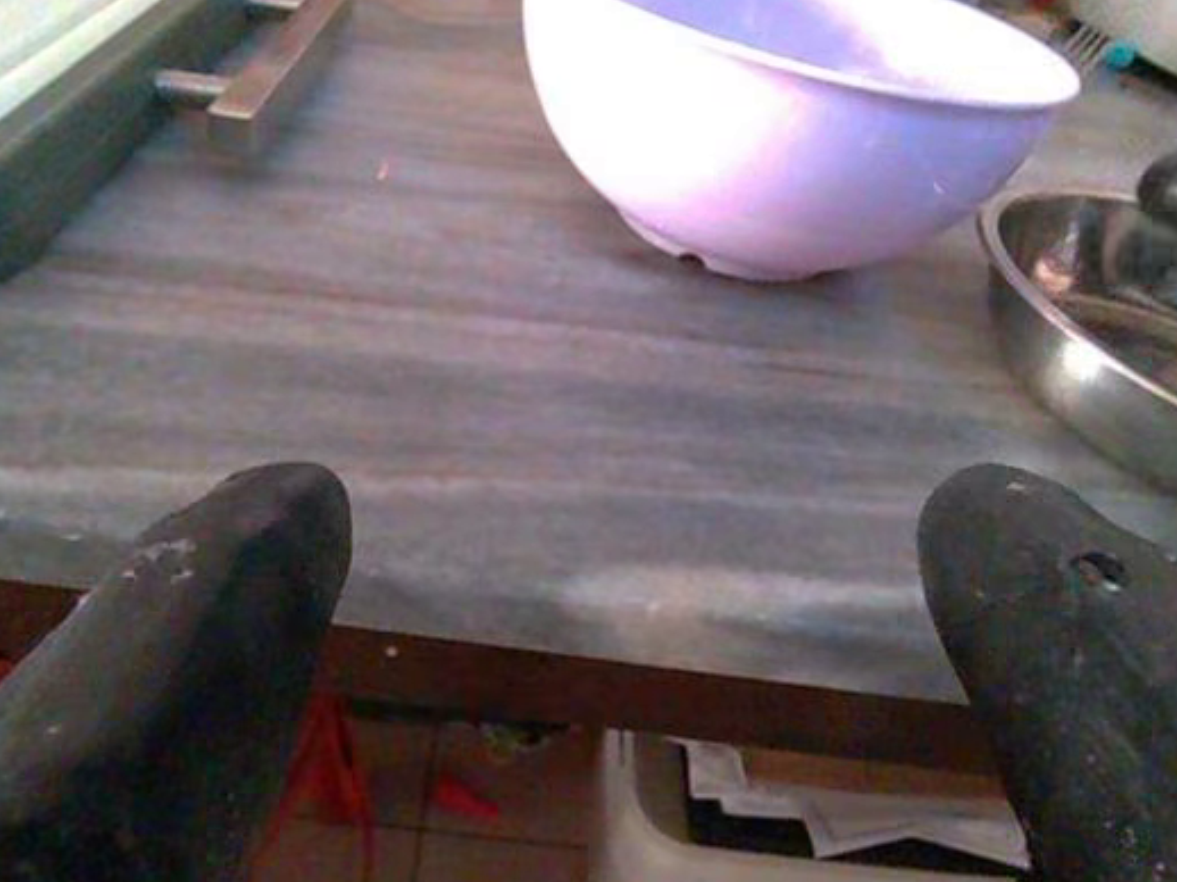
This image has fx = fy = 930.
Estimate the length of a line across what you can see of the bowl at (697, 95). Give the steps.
Actual size ~ 11.6 cm
Endpoints: (525, 51), (1012, 176)
Size in the image = sqrt((1012 - 525)**2 + (176 - 51)**2) = 503 px
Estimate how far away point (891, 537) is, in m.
0.17
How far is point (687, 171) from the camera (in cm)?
20.4
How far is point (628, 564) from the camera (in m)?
0.15
